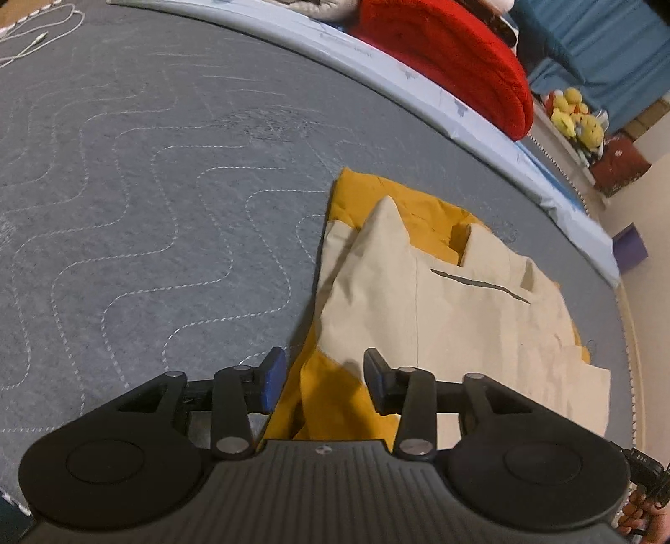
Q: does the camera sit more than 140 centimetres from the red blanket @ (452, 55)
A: No.
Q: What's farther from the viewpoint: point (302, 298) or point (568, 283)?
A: Point (568, 283).
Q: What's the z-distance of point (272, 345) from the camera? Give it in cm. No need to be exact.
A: 23 centimetres.
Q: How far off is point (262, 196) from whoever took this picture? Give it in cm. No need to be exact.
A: 29 centimetres.
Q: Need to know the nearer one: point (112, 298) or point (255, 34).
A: Point (112, 298).
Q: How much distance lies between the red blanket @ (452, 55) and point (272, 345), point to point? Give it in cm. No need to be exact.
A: 79 centimetres.
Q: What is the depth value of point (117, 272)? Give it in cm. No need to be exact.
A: 20 centimetres.
